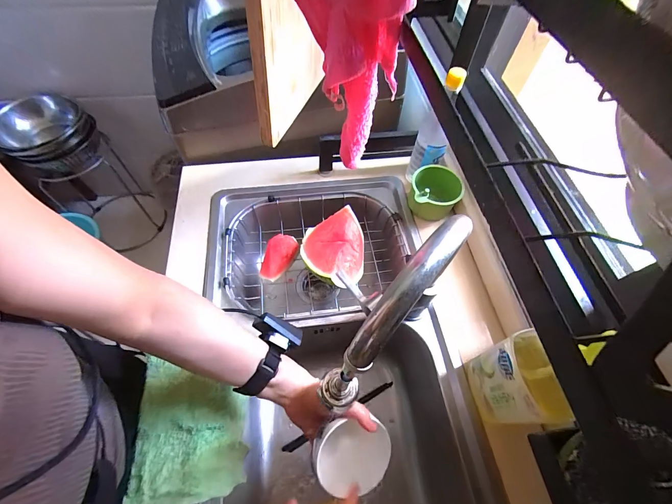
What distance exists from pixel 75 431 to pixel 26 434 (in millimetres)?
62

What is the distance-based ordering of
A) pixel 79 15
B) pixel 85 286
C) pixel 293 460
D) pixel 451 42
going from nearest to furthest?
1. pixel 85 286
2. pixel 451 42
3. pixel 293 460
4. pixel 79 15

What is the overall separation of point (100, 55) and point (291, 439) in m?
1.58

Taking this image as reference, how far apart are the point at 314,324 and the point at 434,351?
0.21 m

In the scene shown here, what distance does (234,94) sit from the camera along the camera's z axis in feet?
2.08

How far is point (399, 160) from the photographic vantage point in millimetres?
734

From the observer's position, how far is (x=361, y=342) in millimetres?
261

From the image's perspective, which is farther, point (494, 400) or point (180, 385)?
point (180, 385)

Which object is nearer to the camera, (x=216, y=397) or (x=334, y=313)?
(x=216, y=397)

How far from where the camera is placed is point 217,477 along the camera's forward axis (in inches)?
16.39

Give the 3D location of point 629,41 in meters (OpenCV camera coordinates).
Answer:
(0.392, -0.282, 0.412)

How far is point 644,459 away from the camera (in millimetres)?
234

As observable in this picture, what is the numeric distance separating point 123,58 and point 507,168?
1.51 meters

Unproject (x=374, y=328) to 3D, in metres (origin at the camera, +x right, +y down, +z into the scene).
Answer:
(0.032, 0.064, 0.255)

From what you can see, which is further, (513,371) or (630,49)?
(630,49)

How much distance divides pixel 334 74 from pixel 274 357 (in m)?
0.34

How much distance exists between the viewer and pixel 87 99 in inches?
55.02

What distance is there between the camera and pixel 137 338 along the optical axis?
32.3 cm

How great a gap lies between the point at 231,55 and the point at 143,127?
78.2 cm

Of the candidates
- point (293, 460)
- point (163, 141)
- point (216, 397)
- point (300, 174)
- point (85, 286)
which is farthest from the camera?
point (163, 141)

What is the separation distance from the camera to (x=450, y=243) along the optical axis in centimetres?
26.0

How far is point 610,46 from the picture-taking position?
1.389 feet

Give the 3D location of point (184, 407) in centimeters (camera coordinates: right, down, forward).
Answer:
(-22.2, 22.8, 45.2)
